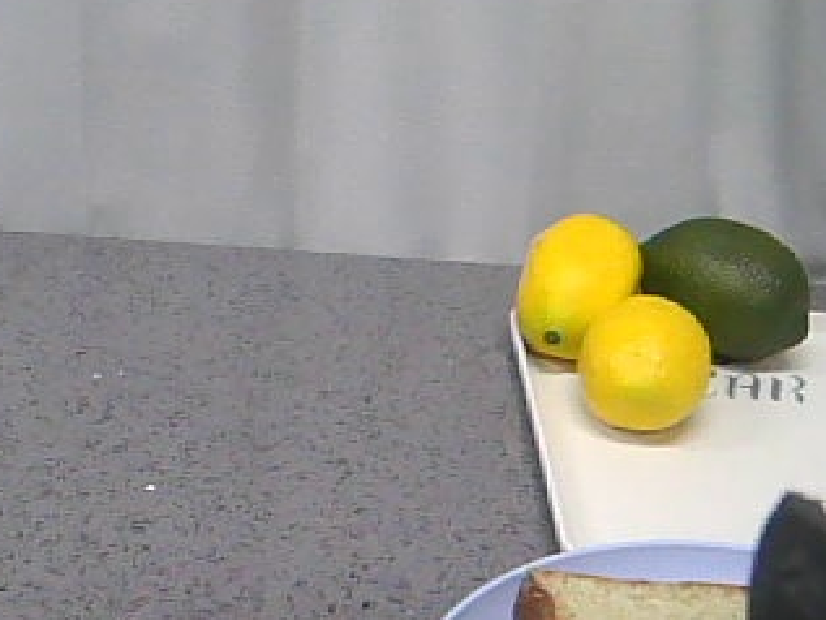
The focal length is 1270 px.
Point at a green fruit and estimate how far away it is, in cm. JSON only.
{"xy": [715, 264], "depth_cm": 62.6}
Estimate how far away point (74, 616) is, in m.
0.442
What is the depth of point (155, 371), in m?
0.612
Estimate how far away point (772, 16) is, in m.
0.708
